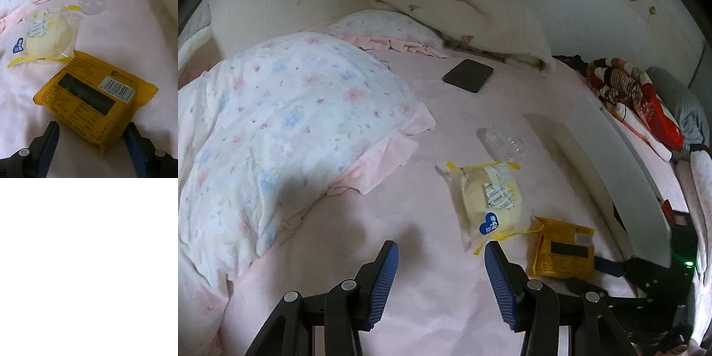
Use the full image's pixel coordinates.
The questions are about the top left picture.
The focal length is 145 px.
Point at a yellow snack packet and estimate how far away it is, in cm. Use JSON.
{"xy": [95, 98], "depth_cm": 13.1}
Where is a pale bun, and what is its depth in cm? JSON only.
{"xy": [47, 40], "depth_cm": 17.3}
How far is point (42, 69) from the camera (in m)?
0.179
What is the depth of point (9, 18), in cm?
26.1
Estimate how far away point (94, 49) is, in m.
0.176
